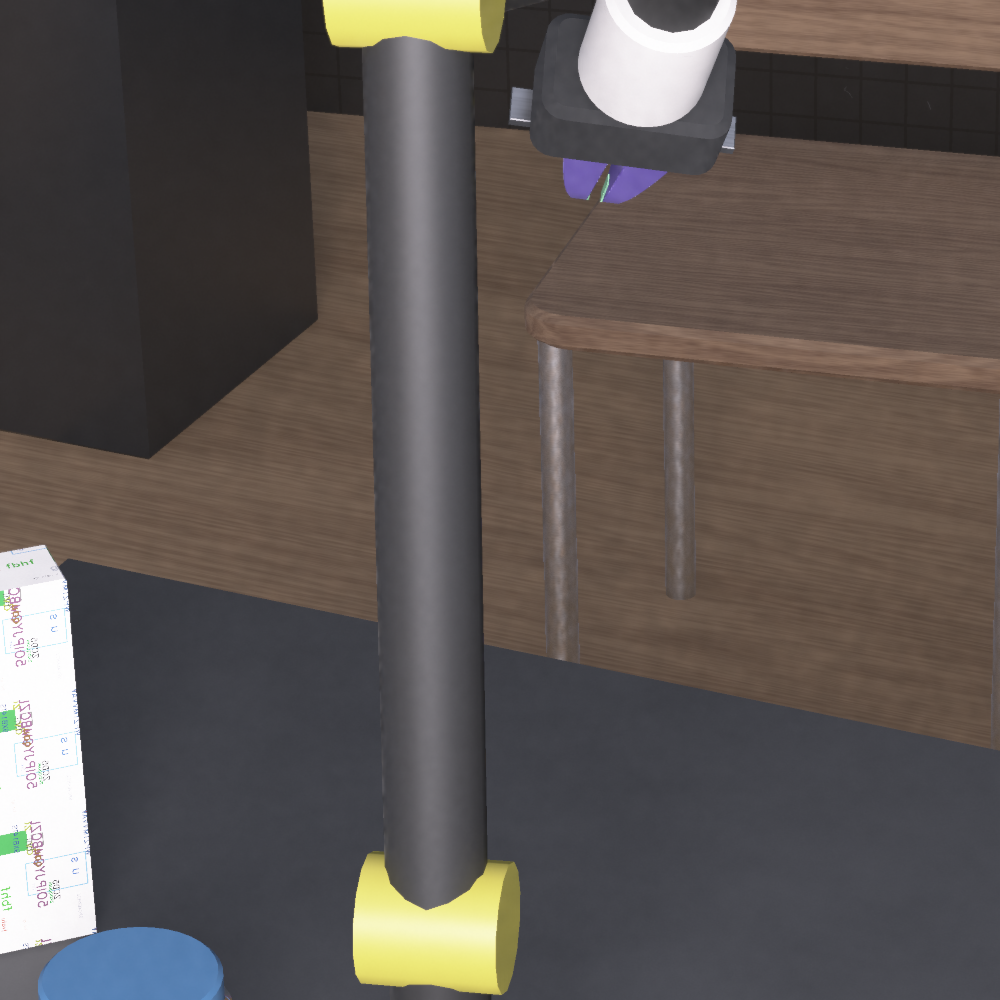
farther target (the spot at pixel (x=657, y=649), the spot at pixel (x=80, y=656)): The spot at pixel (x=657, y=649).
depth separation the spot at pixel (x=135, y=943) to the spot at pixel (x=72, y=350): 2.42 meters.
spatial distance the spot at pixel (x=72, y=350) to the spot at pixel (x=793, y=798): 2.20 meters.
the spot at pixel (x=100, y=487) depth (from camera): 4.18 meters.
